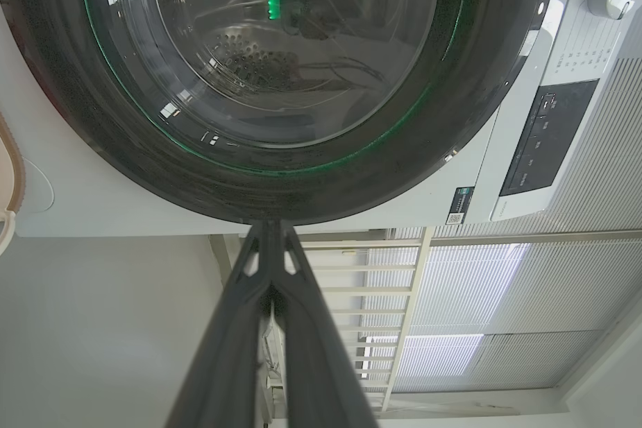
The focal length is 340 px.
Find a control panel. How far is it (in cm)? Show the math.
Pixel: (545, 137)
Endpoints: (521, 192), (569, 83)
Size in the image = √((569 - 521)² + (192 - 83)²) = 119 px
True size ≈ 15.4 cm
Depth = focal length · true size / size in the image = 340 · 15.4 / 119 = 44.0 cm
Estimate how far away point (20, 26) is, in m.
0.30
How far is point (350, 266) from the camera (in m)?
1.82
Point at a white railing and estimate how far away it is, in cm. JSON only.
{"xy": [379, 288], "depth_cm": 185.4}
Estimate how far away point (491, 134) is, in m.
0.41
